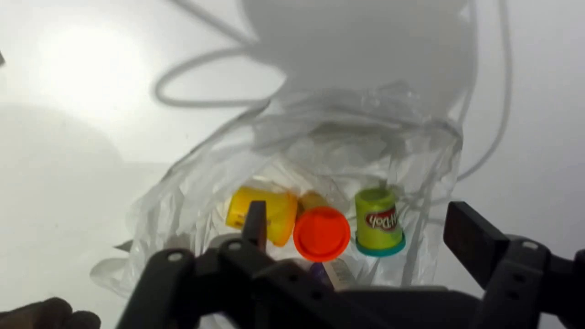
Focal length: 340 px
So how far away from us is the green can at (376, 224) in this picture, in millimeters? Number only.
319
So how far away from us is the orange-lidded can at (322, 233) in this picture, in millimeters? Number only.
293
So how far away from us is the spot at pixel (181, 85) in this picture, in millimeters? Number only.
276
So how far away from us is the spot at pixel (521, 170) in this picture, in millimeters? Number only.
398
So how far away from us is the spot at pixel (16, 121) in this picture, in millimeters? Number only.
258
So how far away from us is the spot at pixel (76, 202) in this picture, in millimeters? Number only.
290
